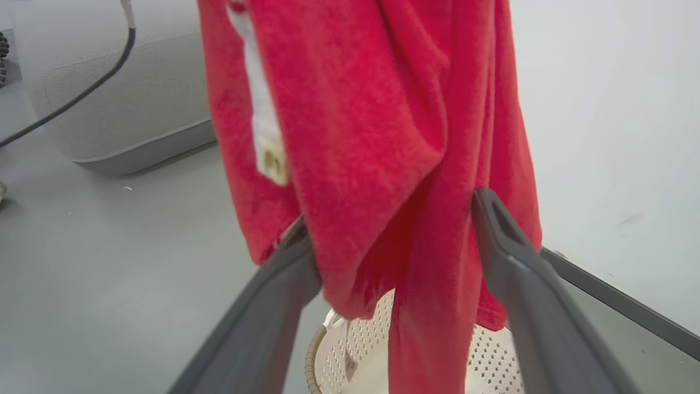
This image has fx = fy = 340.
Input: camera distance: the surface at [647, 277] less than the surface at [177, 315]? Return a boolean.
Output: true
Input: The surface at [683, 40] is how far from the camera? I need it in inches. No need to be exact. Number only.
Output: 13
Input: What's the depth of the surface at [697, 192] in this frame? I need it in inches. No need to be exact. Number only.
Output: 15
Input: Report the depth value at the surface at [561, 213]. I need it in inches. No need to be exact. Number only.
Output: 23
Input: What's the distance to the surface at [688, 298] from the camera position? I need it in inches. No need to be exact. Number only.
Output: 18
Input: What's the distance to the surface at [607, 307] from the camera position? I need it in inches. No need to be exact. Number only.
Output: 23
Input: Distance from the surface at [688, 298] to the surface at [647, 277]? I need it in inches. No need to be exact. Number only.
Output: 2
